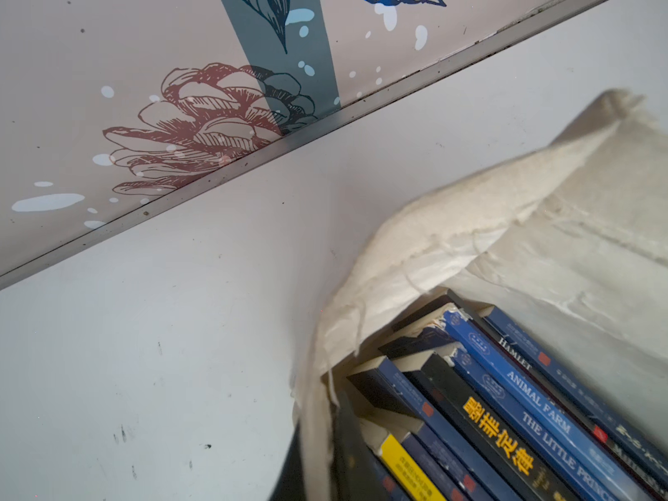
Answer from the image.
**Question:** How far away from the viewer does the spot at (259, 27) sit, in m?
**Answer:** 0.258

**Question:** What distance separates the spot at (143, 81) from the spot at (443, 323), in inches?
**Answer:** 12.5

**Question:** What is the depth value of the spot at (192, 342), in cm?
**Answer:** 31.5

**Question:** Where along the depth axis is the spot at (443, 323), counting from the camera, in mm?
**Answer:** 161

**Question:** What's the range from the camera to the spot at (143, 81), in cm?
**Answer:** 25.3

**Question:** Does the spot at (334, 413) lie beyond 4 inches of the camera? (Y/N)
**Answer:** N

